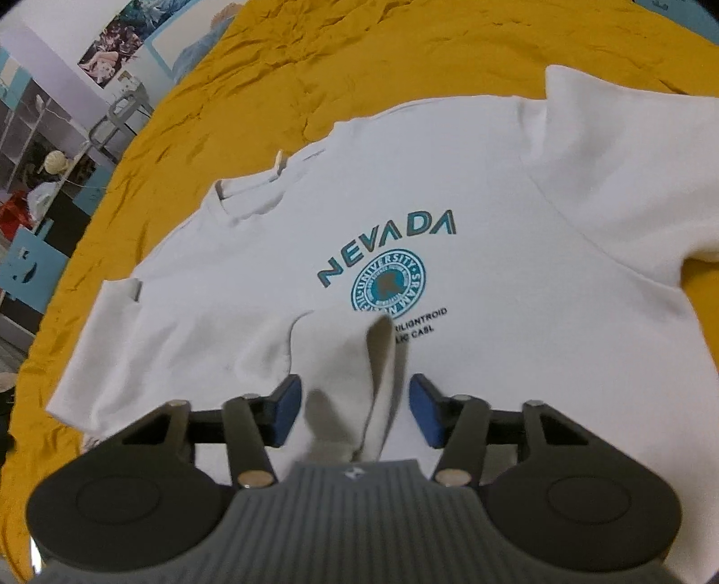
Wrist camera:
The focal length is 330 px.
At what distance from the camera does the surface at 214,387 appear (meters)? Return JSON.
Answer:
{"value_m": 0.209}
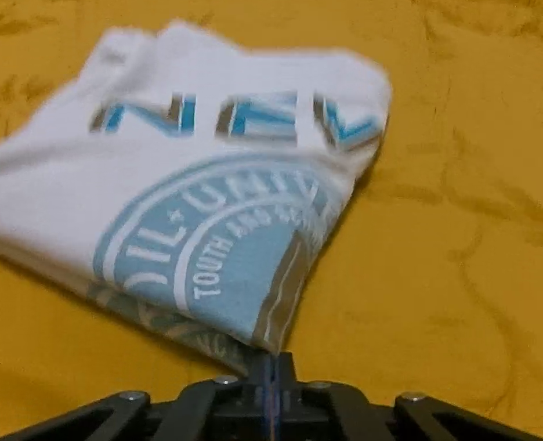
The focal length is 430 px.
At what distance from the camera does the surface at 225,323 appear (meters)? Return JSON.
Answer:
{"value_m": 0.146}
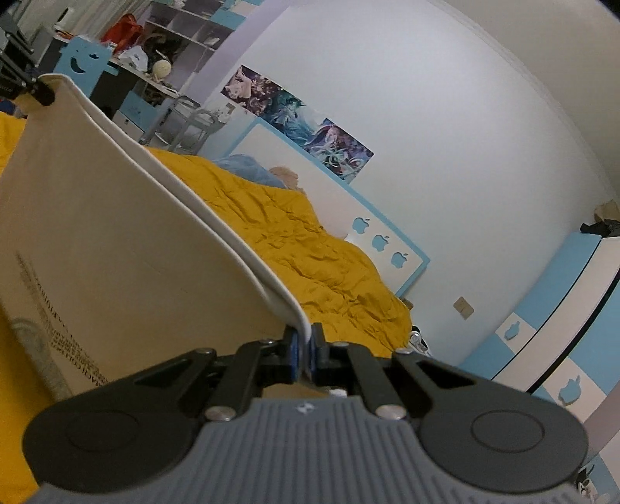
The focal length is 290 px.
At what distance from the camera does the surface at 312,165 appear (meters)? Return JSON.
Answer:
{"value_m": 1.869}
